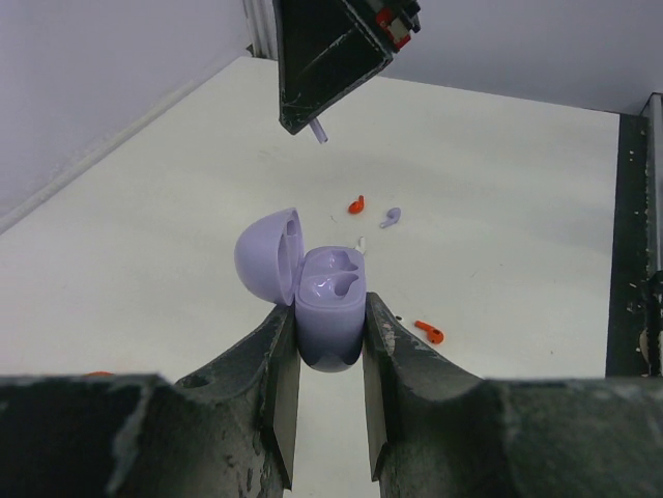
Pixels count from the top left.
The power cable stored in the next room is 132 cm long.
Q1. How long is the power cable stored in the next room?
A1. 132 cm

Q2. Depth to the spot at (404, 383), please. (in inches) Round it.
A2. about 3 in

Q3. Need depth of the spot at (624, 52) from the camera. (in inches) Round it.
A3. about 24 in

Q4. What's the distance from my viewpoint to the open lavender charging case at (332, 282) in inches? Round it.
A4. about 5 in

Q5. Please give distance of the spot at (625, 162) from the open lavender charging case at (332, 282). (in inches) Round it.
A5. about 23 in

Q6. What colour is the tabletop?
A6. The tabletop is white.

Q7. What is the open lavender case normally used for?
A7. Storing and charging earbuds

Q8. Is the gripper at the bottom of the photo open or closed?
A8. It is closed on the lavender case.

